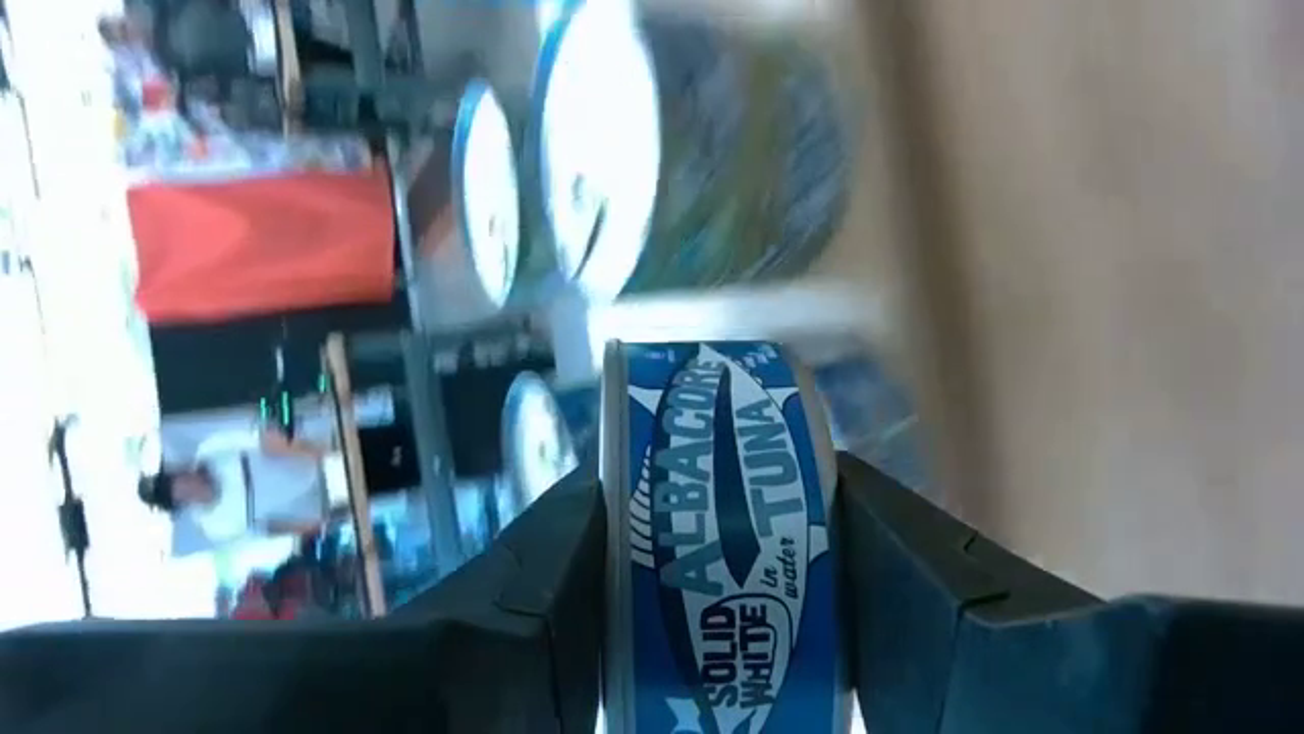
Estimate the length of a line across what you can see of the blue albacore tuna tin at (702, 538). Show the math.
Actual size ≈ 2.8 cm
Edges: (610, 539), (830, 537)
Size in pixels = sqrt((830 - 610)^2 + (539 - 537)^2) = 220 px
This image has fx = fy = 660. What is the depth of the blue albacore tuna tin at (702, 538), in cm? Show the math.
Depth = focal length * actual size / size in pixels = 660 * 2.8 / 220 = 8.4 cm
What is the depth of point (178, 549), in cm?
264.1
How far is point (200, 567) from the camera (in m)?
2.652
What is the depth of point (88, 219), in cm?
271.5
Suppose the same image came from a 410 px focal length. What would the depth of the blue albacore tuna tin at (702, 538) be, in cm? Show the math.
Depth = focal length * actual size / size in pixels = 410 * 2.8 / 220 = 5.2 cm
